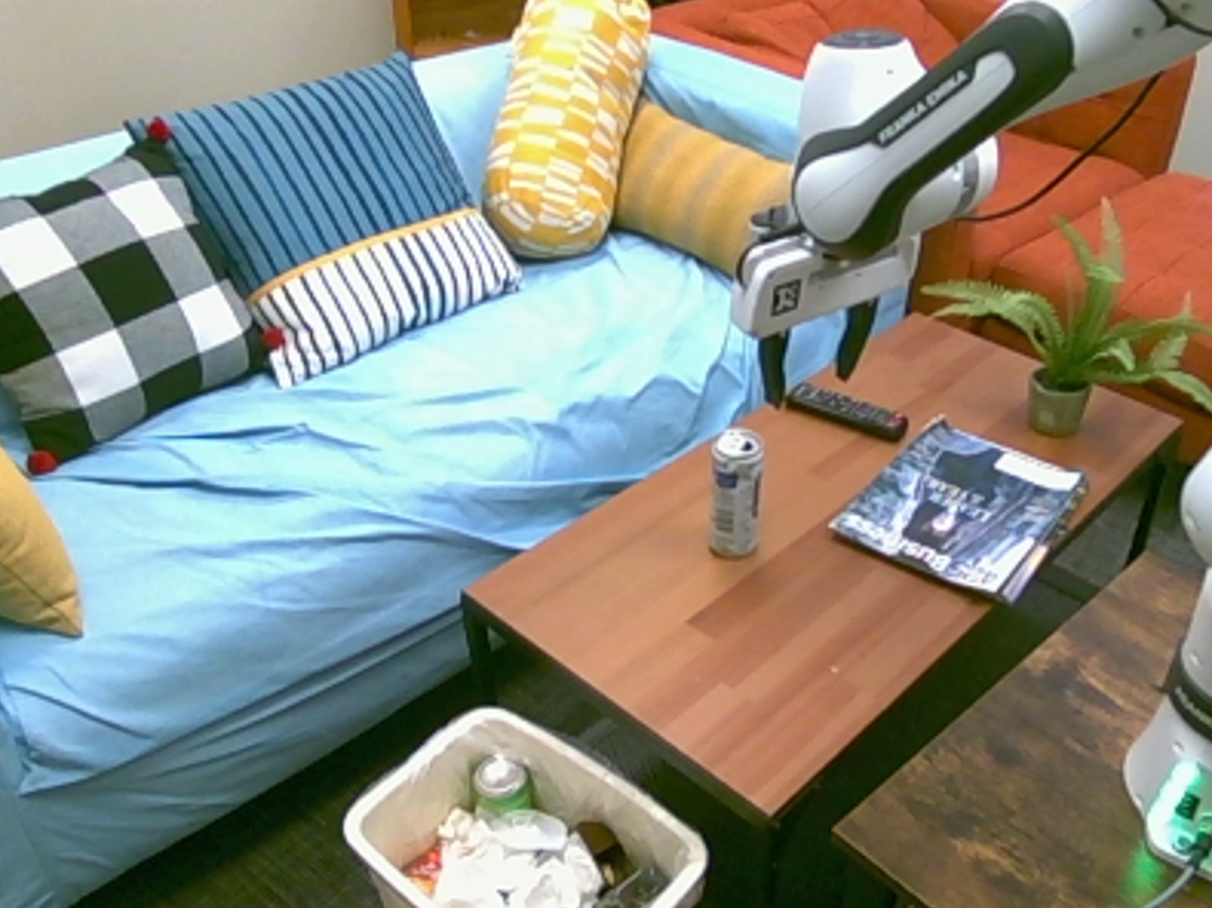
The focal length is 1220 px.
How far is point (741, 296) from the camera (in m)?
1.074
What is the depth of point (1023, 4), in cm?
78.4
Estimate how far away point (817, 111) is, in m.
0.996
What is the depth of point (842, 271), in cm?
111.2
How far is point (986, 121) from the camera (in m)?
0.812
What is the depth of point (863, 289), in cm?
114.1
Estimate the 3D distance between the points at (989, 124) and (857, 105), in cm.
19.0
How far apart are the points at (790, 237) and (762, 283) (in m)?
0.048
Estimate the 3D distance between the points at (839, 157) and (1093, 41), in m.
0.197
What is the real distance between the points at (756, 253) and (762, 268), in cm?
1.4
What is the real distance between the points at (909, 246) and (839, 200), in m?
0.258
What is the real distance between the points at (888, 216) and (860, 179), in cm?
3.4
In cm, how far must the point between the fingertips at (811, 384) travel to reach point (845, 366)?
4.1
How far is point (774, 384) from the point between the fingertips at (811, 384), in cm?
5.6
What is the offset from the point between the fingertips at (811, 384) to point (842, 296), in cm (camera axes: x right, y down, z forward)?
2.2, -7.8, -7.6
